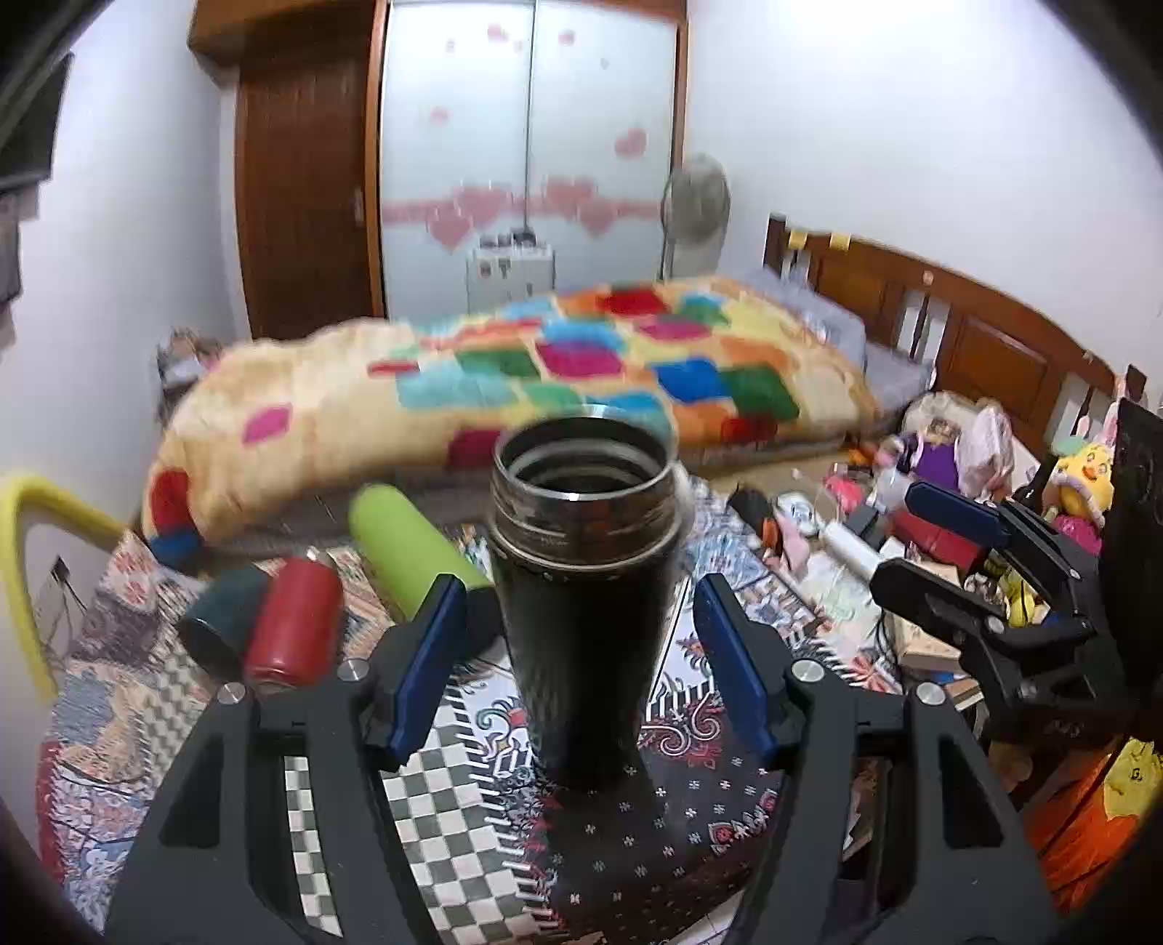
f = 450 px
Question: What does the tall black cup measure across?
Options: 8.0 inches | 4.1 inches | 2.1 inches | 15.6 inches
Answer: 2.1 inches

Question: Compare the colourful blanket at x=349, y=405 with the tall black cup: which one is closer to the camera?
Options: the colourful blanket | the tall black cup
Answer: the tall black cup

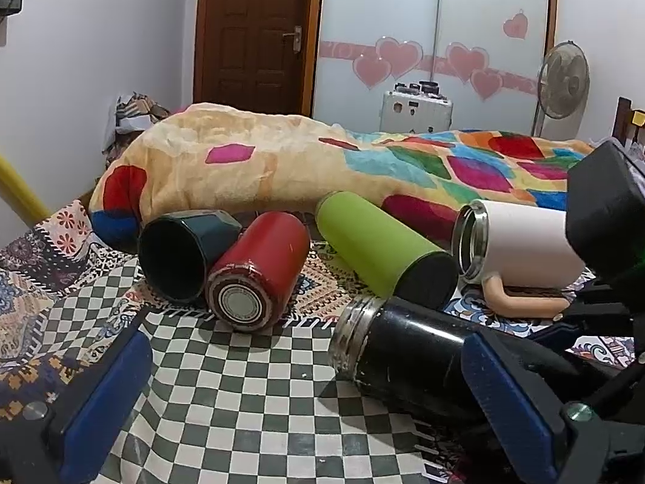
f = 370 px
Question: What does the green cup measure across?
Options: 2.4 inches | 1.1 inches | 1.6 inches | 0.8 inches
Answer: 2.4 inches

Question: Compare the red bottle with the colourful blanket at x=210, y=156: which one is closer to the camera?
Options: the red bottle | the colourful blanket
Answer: the red bottle

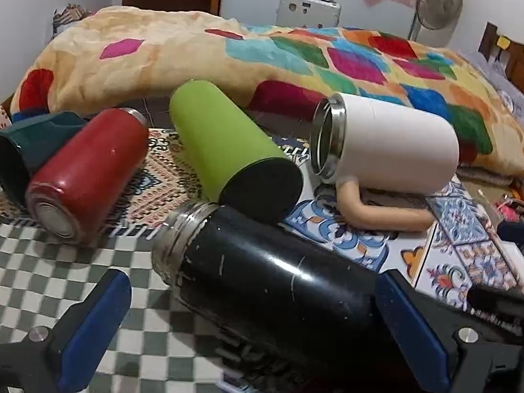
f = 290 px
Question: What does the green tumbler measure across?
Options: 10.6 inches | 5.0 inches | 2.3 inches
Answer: 2.3 inches

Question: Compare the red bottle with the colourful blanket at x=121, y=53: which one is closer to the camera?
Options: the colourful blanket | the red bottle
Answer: the red bottle

